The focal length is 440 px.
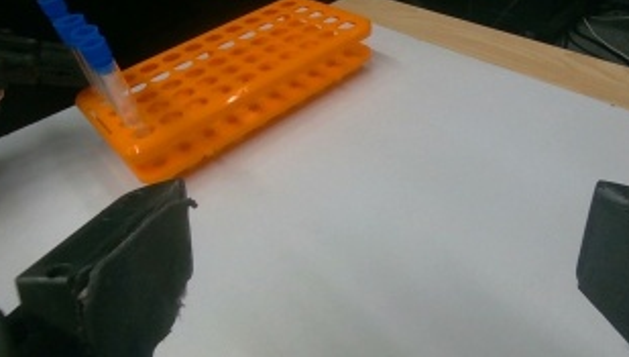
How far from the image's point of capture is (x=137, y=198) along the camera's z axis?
8.2 cm

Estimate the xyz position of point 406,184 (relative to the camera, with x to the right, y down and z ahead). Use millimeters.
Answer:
(65, 4, 309)

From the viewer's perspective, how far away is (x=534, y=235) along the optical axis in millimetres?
260

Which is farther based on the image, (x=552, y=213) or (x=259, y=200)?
(x=259, y=200)

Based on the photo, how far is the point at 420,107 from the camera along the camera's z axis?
1.224 ft

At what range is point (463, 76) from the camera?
1.300 ft

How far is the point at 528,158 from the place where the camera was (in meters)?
0.309

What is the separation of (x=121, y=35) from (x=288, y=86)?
2.456 feet

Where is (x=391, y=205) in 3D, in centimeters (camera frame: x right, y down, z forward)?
(5.3, 1.8, 29.8)

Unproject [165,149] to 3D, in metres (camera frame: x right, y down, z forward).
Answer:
(-0.106, -0.021, 0.324)

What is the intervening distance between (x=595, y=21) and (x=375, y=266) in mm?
1849

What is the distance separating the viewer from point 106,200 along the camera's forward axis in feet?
1.154

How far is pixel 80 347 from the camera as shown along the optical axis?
0.204 feet

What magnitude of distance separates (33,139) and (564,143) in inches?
18.46

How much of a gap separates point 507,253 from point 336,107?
199 mm

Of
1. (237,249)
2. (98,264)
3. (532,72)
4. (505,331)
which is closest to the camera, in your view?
(98,264)

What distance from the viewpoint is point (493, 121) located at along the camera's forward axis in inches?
13.53

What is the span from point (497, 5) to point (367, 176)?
134.0cm

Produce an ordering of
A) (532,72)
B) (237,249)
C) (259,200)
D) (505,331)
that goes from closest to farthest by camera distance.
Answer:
(505,331) < (237,249) < (259,200) < (532,72)

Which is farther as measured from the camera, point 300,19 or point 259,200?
point 300,19

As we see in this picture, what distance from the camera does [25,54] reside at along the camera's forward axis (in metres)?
0.338

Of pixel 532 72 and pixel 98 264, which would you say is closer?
pixel 98 264

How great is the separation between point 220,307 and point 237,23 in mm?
292
